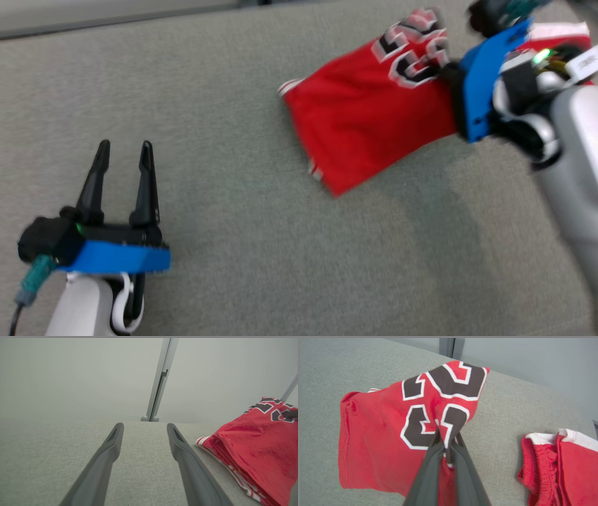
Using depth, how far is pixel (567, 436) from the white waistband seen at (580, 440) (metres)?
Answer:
The white waistband seen at (580, 440) lies at a distance from pixel (567, 436) of about 0.027 meters.
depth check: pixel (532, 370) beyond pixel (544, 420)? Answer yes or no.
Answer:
yes
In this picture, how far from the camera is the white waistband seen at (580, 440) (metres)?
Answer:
Seen from the camera, the white waistband seen at (580, 440) lies at a depth of 0.190 meters.
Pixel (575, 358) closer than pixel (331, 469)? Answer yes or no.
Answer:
no
